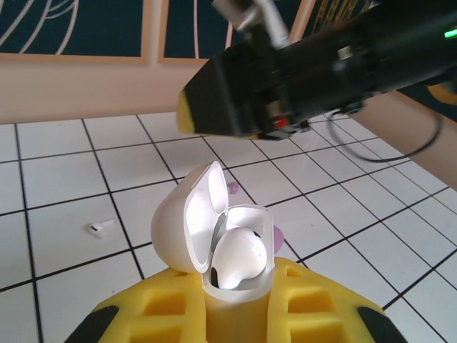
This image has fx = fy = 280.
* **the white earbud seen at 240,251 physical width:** 1.5 cm
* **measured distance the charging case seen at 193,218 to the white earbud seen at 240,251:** 1.6 cm
